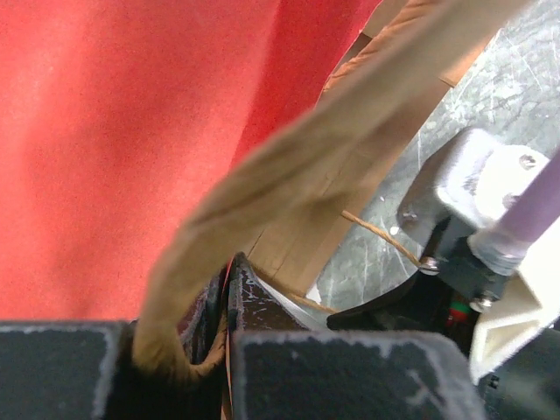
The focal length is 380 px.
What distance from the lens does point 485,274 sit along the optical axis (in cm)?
11.9

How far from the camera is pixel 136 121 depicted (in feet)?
0.809

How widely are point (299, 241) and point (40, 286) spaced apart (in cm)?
17.8

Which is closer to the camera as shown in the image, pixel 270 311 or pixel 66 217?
pixel 270 311

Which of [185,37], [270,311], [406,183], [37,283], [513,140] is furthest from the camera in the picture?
[513,140]

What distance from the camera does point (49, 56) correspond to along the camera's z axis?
0.240 m

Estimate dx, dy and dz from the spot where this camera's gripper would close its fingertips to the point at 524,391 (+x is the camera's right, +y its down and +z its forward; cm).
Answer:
(11.3, 5.1, 0.4)

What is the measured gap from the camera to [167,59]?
9.81 inches

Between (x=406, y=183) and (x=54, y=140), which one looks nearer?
(x=54, y=140)

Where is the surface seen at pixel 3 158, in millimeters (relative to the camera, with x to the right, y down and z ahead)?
(-181, -34, 230)

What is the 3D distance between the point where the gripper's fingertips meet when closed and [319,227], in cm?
13.9

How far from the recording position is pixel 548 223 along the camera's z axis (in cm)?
10.9

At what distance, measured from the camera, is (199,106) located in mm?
251

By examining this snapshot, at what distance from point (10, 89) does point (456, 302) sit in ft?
0.938

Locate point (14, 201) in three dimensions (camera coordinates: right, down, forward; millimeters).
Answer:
(-173, -5, 229)

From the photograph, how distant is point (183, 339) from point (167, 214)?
0.607ft

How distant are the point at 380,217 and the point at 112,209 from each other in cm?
21.2

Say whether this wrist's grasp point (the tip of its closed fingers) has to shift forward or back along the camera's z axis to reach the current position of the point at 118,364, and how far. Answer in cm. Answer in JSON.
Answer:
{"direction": "back", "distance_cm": 11.4}

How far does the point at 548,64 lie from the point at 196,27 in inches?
13.06

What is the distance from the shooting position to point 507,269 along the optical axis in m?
0.115

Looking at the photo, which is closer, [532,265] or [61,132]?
[532,265]

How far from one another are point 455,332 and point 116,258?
19.8cm

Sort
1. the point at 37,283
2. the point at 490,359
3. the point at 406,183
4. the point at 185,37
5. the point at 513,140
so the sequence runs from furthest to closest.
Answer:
the point at 513,140 > the point at 406,183 > the point at 185,37 > the point at 37,283 > the point at 490,359

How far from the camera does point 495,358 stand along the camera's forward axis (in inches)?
5.45

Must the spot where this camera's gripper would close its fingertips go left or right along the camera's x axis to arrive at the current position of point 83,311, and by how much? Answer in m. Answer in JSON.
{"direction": "left", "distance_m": 0.109}

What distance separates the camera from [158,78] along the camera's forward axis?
24.9cm

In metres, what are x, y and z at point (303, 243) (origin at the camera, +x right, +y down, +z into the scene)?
(0.016, 0.025, 0.279)
